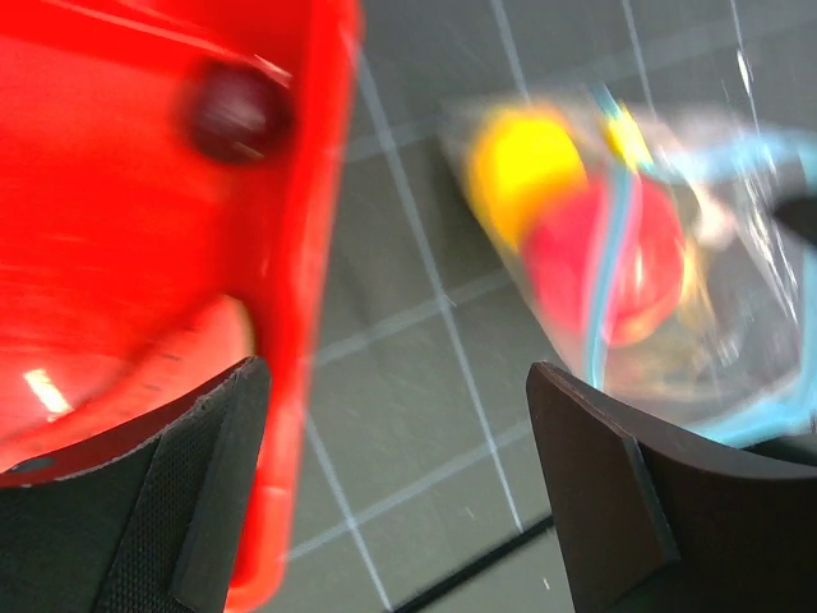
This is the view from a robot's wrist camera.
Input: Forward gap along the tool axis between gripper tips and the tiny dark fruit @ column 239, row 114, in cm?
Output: 14.5cm
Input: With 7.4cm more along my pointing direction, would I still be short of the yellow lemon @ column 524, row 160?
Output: yes
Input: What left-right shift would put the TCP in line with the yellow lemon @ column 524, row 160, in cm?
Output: right: 6.6cm
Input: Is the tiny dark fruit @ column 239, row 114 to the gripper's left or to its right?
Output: left
